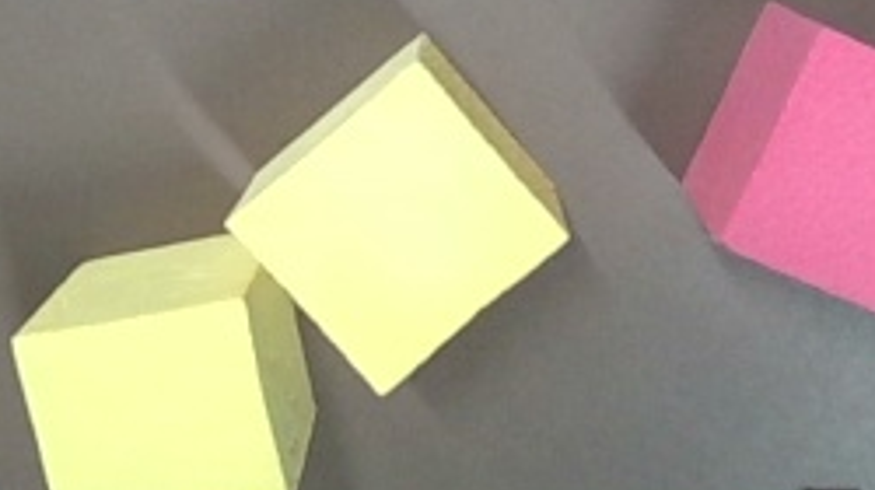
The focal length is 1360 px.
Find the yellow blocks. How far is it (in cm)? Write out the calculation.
Location: (169, 390)
Edge pixels: (30, 420), (304, 365)
Apparent span = √((304 - 30)² + (420 - 365)²) = 279 px
True span ≈ 7.5 cm
Depth = focal length × true span / apparent span = 1360 × 7.5 / 279 = 36.6 cm
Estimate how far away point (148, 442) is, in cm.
34.2
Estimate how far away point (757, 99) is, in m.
0.36
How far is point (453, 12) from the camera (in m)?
0.39
